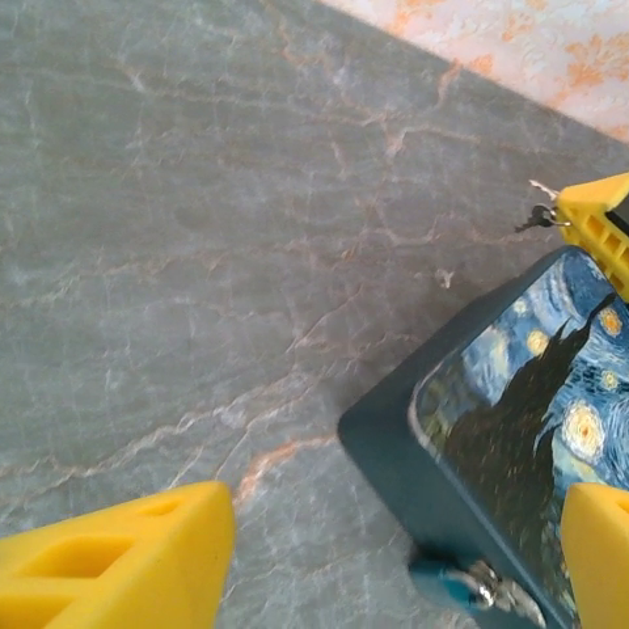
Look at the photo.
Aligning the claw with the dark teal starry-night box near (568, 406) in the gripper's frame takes 6.8 cm right and 5.1 cm down.
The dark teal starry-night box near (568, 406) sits 20.6 cm from the camera.
